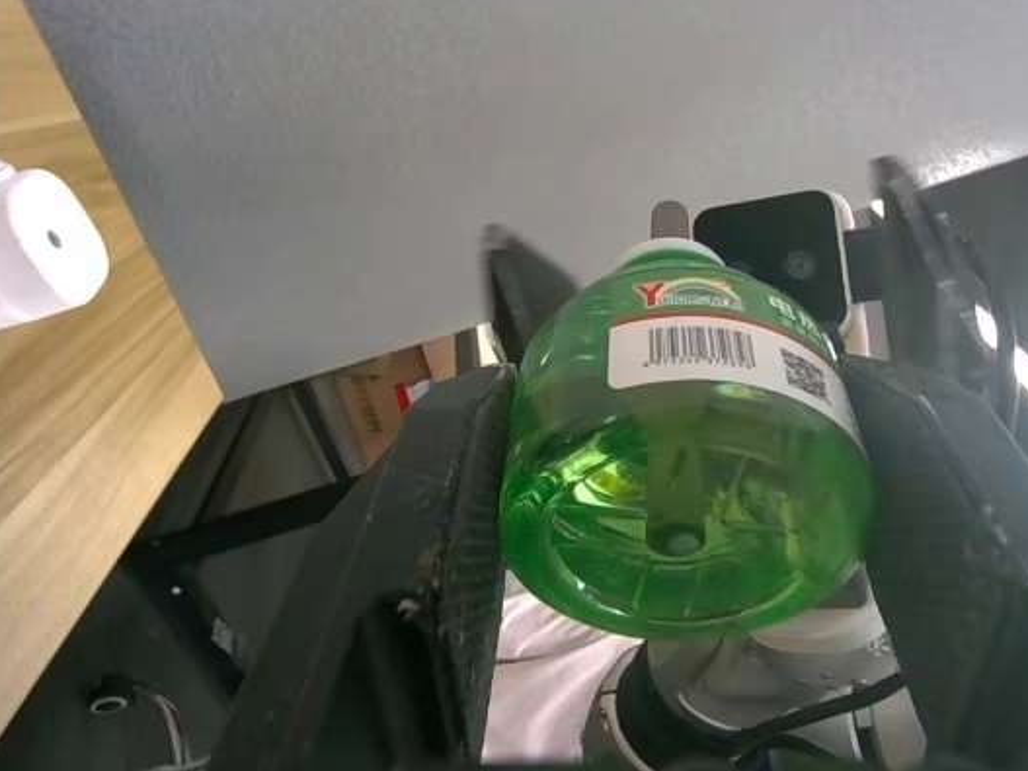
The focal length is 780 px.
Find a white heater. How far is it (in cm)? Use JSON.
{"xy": [39, 244], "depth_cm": 30.9}
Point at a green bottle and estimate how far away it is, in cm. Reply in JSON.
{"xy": [687, 455], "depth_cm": 7.8}
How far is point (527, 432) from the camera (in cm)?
8.1
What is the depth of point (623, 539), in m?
0.085
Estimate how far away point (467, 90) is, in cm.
70.7
